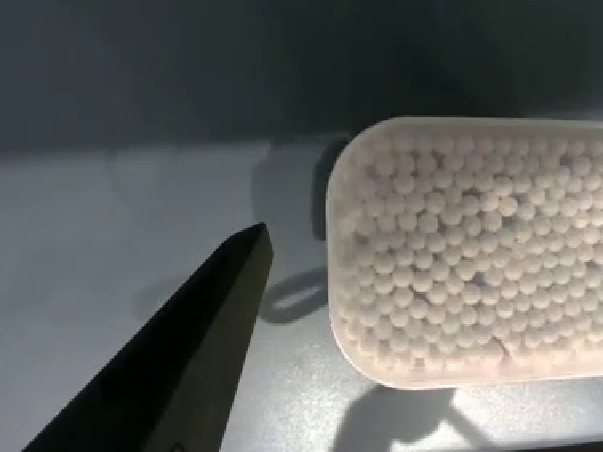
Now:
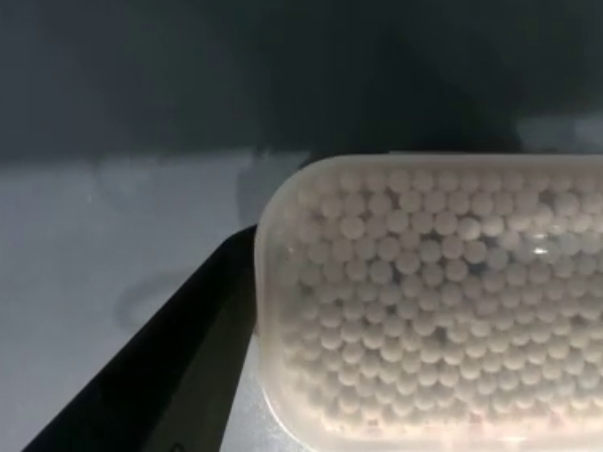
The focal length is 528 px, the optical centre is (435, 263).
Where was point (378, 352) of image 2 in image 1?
[425, 295]
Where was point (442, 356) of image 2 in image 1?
[480, 298]
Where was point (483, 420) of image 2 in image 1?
[515, 355]
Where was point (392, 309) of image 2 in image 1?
[438, 256]
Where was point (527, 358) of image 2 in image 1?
[551, 298]
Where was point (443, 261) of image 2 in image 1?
[481, 214]
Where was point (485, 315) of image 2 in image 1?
[517, 261]
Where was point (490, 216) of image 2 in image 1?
[520, 175]
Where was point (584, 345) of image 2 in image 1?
[597, 286]
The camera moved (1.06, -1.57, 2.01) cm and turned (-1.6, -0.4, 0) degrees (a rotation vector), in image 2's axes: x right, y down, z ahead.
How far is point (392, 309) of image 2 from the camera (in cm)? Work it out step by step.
In image 1: (438, 256)
Lens distortion: small
With the camera's turn undone = (438, 256) rotated by (1.6, 0.4, 0) degrees = (442, 241)
Shift in y = 241 - 309 = -68 px
Pixels from centre = 241 - 263 = -22 px
Depth = (focal length * move down - pixels from centre * move ahead) / shift = (528 * (-1.57) - (-22) * 2.01) / (-68) = (-828.96 - (-44.22)) / (-68) = -784.74 / (-68) = 11.5 cm
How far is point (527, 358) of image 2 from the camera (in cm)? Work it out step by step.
In image 1: (551, 298)
Lens distortion: small
With the camera's turn undone = (551, 298) rotated by (1.6, 0.4, 0) degrees = (555, 283)
Shift in y = 283 - 358 = -75 px
Pixels from centre = 283 - 263 = 20 px
Depth = (focal length * move down - pixels from centre * move ahead) / shift = (528 * (-1.57) - 20 * 2.01) / (-75) = (-828.96 - 40.2) / (-75) = -869.16 / (-75) = 11.6 cm
